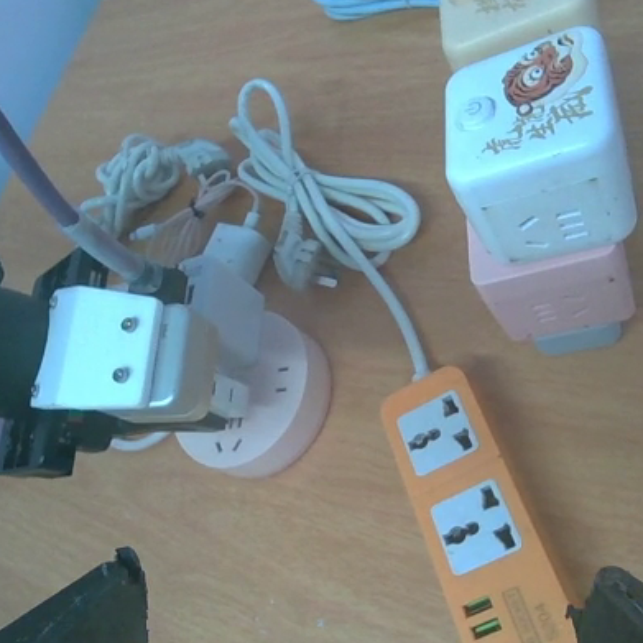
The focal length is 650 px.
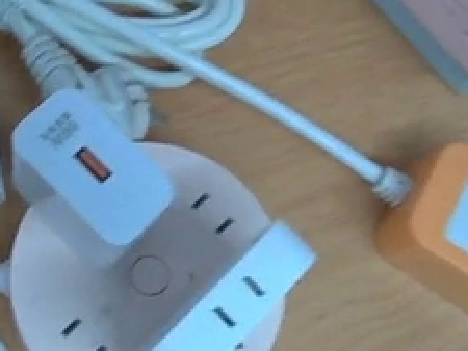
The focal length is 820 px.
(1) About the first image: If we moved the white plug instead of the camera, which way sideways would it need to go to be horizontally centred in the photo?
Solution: Left.
